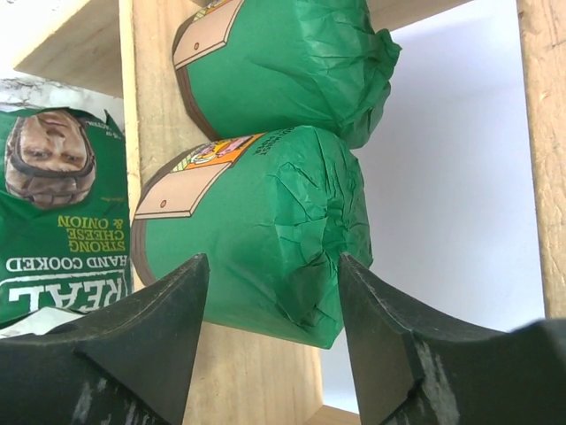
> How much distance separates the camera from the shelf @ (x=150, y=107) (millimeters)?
Approximately 227 mm.
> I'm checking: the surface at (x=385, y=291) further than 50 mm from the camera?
Yes.
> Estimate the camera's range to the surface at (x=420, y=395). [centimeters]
Approximately 6.0 cm.
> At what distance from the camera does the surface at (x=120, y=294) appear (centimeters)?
I'd say 38.4 cm.
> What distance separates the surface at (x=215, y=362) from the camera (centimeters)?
25.5 cm.
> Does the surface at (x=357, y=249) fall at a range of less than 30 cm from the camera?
Yes.
